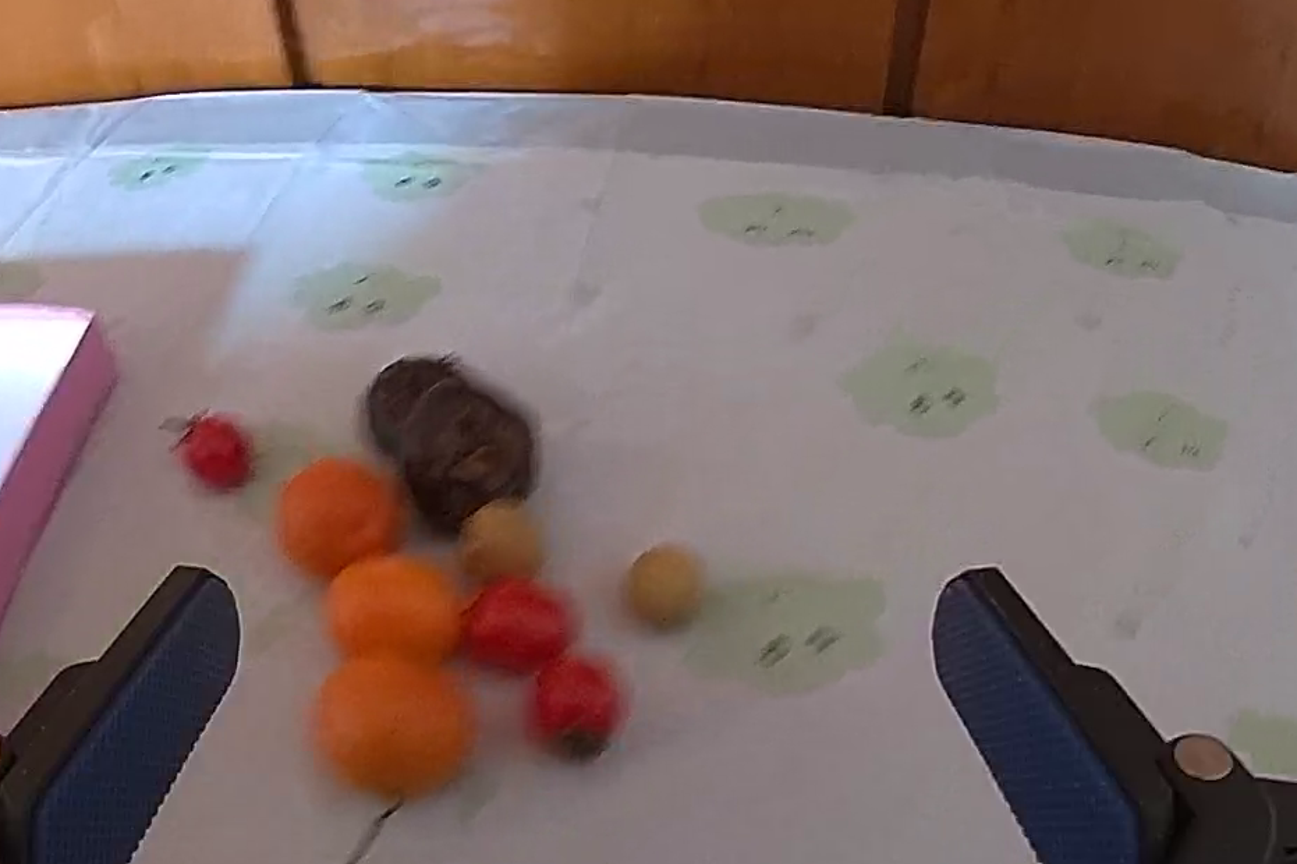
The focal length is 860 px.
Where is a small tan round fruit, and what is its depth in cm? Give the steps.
Location: (661, 595)
Opposite edges: (646, 624), (684, 548)
Size in pixels = sqrt((684 - 646)^2 + (624 - 548)^2) = 85 px
Real size: about 2.5 cm
Distance = focal length * real size / size in pixels = 860 * 2.5 / 85 = 25.3 cm
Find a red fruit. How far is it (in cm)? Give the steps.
Location: (521, 626)
Opposite edges: (462, 616), (574, 635)
Size in pixels = sqrt((574 - 462)^2 + (635 - 616)^2) = 114 px
Real size: about 3.2 cm
Distance = focal length * real size / size in pixels = 860 * 3.2 / 114 = 24.1 cm
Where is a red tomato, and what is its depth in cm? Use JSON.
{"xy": [220, 456], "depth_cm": 27.8}
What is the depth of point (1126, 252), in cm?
37.3
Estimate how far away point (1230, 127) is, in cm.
43.8
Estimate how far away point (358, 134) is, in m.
0.47
